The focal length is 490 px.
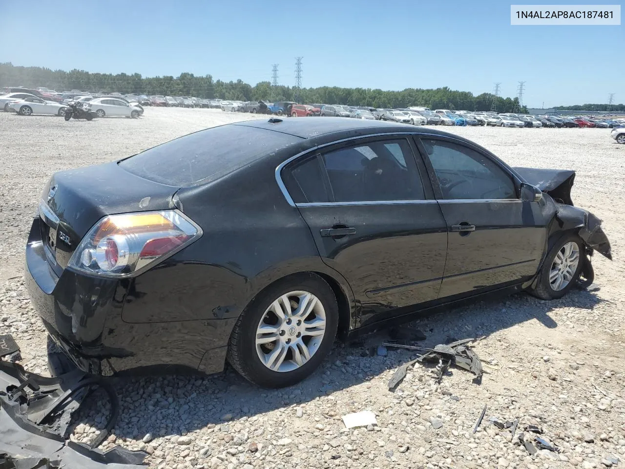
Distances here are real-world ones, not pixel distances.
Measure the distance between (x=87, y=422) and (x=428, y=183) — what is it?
2.80m

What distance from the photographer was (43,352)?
3422 mm

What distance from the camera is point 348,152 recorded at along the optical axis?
3441 millimetres

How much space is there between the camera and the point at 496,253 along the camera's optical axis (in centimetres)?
415

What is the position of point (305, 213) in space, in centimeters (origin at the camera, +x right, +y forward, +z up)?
(-4, 308, 13)

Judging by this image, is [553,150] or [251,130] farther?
[553,150]

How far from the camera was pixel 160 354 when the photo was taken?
8.87 ft

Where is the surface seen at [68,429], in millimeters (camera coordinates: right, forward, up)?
(-1324, 2656, -1057)

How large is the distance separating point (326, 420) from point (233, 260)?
1.13 metres

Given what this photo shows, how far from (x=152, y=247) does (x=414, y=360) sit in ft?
6.96

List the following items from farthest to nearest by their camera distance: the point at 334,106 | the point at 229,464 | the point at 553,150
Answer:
the point at 334,106 > the point at 553,150 > the point at 229,464

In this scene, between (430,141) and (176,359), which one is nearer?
(176,359)

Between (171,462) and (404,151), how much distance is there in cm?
261

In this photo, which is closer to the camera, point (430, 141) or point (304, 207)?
point (304, 207)

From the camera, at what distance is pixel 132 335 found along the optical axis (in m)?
2.59

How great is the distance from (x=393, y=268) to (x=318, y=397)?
1028 millimetres

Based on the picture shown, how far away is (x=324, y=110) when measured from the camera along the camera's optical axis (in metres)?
52.8

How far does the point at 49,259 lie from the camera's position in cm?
304

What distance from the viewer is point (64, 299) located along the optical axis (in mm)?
2623

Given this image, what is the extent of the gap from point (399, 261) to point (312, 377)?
102 cm

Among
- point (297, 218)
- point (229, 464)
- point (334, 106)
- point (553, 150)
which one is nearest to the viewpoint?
point (229, 464)

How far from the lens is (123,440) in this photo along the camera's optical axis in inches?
105

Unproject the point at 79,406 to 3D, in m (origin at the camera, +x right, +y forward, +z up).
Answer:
(-1.32, 2.77, -0.97)
